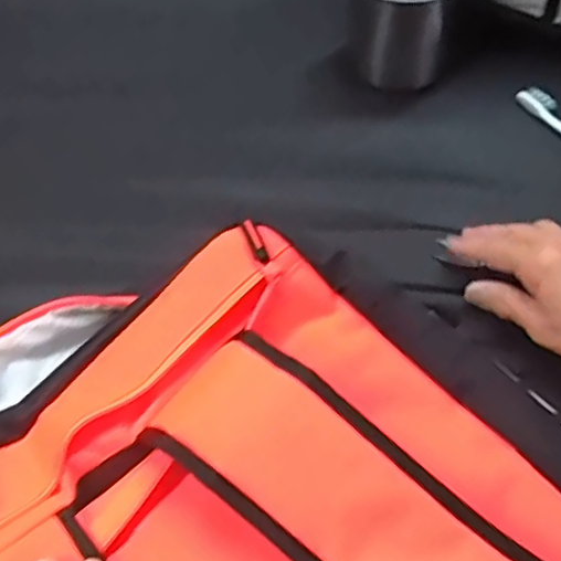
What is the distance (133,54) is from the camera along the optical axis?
730 millimetres

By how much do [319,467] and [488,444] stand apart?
4.18 inches

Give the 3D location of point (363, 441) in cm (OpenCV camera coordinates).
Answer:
(4.3, 8.3, 34.9)

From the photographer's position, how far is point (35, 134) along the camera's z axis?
2.438 ft

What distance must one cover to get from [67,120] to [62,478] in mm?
476

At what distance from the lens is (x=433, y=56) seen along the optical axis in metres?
0.62

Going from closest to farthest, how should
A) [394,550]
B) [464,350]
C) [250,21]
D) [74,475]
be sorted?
[394,550] → [74,475] → [464,350] → [250,21]

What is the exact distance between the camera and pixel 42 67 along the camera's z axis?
2.443ft

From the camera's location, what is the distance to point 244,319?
0.41m

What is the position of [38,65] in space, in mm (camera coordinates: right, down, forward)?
(-263, -233, 746)

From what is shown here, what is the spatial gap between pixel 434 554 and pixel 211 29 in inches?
21.85

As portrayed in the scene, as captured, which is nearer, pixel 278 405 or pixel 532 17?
pixel 278 405

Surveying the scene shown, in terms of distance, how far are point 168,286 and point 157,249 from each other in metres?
0.11

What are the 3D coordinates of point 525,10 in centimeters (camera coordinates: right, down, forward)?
(22.1, -24.4, 61.7)

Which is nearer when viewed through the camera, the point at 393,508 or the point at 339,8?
the point at 393,508

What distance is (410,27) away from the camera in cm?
59.3

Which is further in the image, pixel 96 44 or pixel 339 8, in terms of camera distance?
pixel 96 44

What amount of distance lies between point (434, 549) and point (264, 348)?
0.14 m

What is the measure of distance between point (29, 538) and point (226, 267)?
7.32 inches

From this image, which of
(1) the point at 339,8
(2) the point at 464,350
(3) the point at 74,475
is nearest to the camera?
(3) the point at 74,475

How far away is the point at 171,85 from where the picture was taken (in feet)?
2.37

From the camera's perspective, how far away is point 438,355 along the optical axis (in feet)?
1.37

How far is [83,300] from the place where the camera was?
439 millimetres
